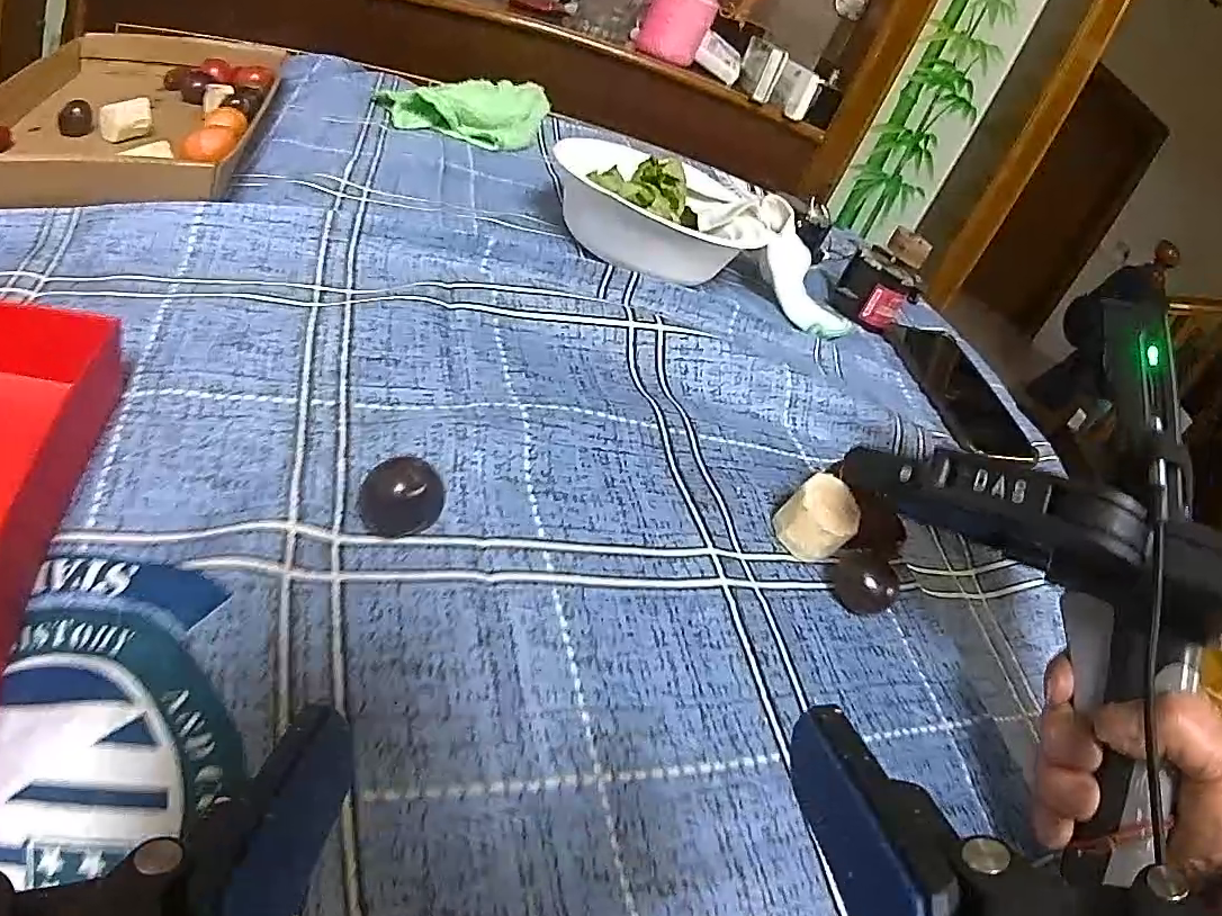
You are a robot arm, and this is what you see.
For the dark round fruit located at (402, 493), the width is 0.03 m.
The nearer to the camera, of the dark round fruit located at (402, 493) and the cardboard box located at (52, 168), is the dark round fruit.
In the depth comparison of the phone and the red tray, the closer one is the red tray.
